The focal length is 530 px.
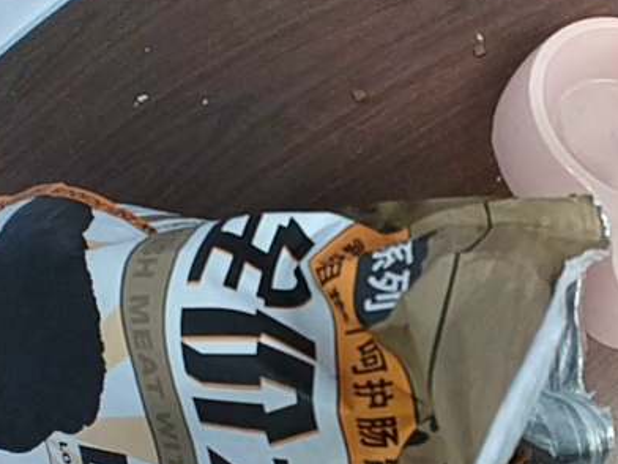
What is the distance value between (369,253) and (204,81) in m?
0.274

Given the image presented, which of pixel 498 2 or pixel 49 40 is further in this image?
pixel 49 40

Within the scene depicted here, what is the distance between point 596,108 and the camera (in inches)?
12.07

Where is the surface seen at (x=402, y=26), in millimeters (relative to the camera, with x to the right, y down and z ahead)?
(64, -151, 366)

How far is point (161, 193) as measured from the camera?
0.359m

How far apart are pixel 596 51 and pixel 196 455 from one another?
1.045 feet

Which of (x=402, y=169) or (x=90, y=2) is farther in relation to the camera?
(x=90, y=2)

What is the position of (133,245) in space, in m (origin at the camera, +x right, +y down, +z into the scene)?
(-0.059, 0.003, 0.173)

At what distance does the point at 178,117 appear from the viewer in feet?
1.236

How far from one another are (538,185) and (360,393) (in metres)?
0.195

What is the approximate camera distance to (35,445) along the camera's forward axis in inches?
7.51

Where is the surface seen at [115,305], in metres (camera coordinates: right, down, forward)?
(-0.064, 0.022, 0.166)

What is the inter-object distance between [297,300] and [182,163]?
234 mm

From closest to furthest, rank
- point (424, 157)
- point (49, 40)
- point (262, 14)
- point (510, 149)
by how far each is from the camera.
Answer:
point (510, 149), point (424, 157), point (262, 14), point (49, 40)

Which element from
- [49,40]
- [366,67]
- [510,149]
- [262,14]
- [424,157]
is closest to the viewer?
[510,149]

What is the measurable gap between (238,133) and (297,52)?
0.242 feet

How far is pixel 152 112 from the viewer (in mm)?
384

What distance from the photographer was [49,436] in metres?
0.189

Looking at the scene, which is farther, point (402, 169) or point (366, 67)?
point (366, 67)

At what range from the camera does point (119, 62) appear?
410 mm

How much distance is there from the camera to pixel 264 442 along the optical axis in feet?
0.483

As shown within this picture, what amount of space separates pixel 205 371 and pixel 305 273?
0.042 meters

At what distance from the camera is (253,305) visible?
0.508 feet
